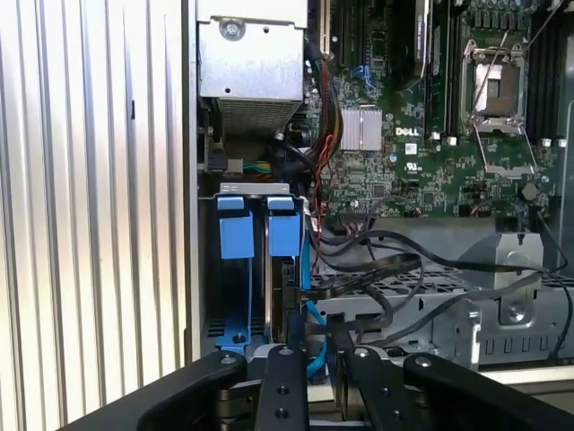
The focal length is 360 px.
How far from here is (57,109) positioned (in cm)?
34.0

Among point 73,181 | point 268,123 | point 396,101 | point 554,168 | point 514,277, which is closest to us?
point 268,123

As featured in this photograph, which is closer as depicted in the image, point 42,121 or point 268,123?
point 268,123

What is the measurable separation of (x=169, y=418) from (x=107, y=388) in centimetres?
34.3

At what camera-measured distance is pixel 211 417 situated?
0.098m

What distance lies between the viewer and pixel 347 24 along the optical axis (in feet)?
1.176

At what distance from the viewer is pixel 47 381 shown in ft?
1.159

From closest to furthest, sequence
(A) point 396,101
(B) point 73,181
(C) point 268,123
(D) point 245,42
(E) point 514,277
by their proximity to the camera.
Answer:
(D) point 245,42, (C) point 268,123, (E) point 514,277, (B) point 73,181, (A) point 396,101

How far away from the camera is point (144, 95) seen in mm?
354

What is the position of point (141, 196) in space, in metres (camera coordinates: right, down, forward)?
(-0.147, -0.024, 0.360)

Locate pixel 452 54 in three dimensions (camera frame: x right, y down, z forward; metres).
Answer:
(0.175, -0.175, 0.371)

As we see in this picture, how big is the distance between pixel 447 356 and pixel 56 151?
0.403 metres

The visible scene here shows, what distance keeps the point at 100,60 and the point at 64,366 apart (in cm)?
30.8

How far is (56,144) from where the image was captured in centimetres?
34.2

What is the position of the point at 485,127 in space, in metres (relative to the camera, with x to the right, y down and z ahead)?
(0.219, -0.102, 0.386)

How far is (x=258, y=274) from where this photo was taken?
0.885ft

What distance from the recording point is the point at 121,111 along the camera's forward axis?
351 mm

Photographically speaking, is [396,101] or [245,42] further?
[396,101]

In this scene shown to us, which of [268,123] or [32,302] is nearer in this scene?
[268,123]

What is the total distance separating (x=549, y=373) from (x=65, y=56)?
1.622 feet

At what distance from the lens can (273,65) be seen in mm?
212

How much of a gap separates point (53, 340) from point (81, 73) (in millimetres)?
266

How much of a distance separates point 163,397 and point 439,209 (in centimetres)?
37.5
